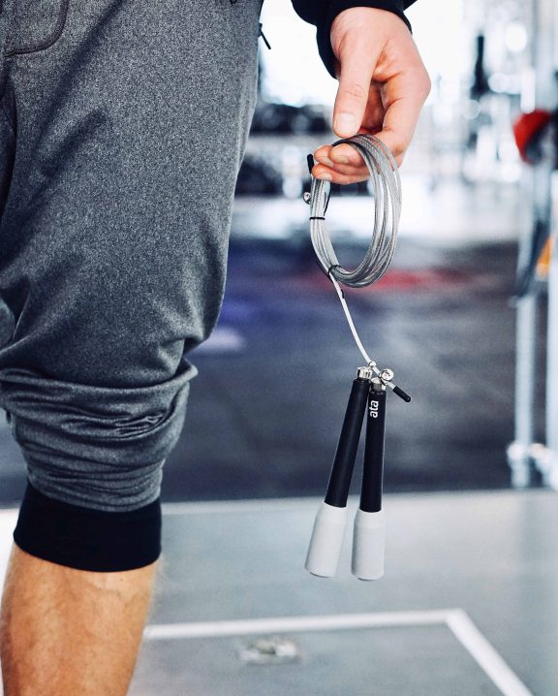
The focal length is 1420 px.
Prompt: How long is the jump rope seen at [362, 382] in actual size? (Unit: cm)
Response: 34.5 cm

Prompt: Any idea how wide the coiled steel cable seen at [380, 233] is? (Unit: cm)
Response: 6.8 cm

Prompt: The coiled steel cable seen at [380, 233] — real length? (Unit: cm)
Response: 19.9 cm

